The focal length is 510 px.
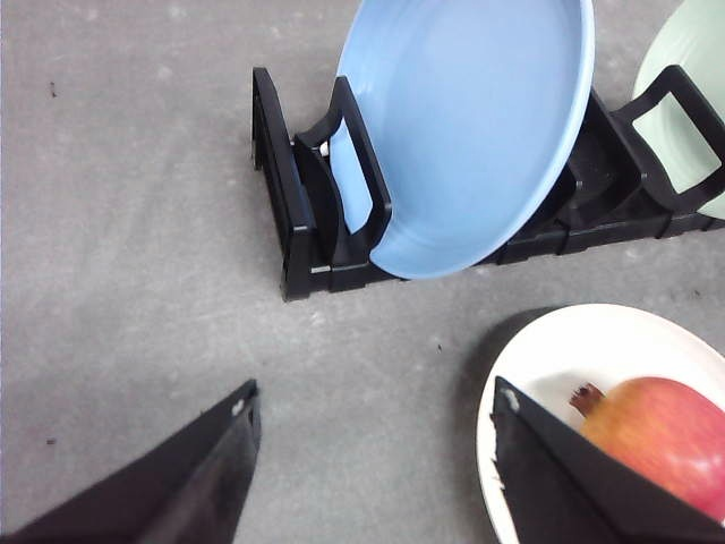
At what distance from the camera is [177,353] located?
0.296 meters

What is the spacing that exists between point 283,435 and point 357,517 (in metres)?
0.058

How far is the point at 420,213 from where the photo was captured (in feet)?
1.071

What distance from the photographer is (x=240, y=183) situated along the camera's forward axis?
1.193ft

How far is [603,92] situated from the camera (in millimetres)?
498

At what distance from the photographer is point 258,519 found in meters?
0.263

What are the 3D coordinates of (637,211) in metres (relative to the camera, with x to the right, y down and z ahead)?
(0.201, -0.046, 0.400)

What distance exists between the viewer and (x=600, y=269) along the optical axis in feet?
1.286

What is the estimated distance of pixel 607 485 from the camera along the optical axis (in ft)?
0.266

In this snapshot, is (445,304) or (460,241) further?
(445,304)

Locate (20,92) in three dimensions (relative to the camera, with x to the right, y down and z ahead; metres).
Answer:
(-0.252, -0.126, 0.364)

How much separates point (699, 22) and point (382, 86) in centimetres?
27.5

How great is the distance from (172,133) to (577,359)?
325 mm

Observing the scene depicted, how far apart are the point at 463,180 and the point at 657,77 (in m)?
0.237

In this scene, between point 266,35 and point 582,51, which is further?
point 266,35

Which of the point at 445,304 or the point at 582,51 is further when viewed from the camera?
the point at 445,304

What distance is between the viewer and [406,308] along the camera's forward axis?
0.341 metres

